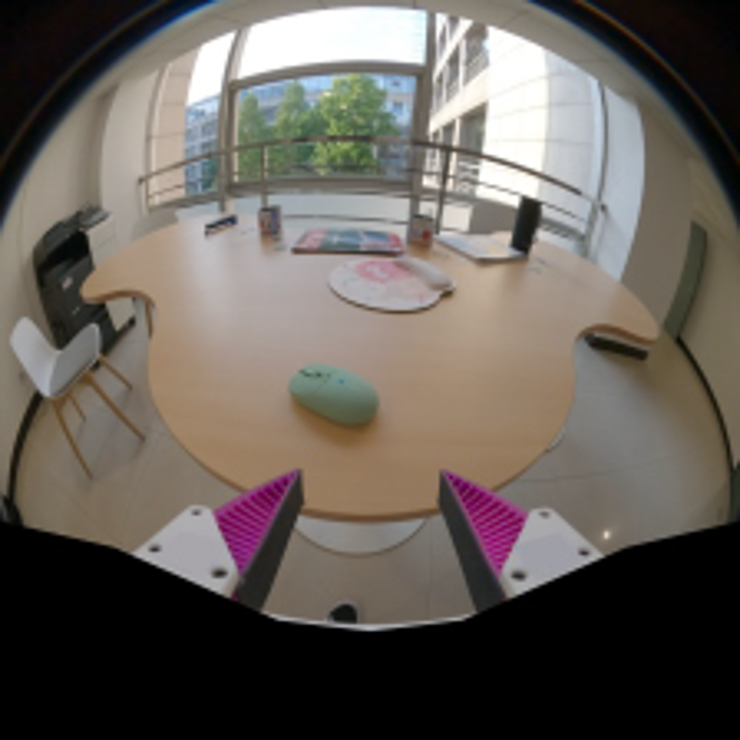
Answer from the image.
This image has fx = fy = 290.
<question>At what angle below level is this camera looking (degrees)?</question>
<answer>43°</answer>
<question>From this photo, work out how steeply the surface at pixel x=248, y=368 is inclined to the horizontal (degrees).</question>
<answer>0°</answer>
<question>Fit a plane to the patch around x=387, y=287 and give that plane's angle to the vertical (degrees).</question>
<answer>89°</answer>
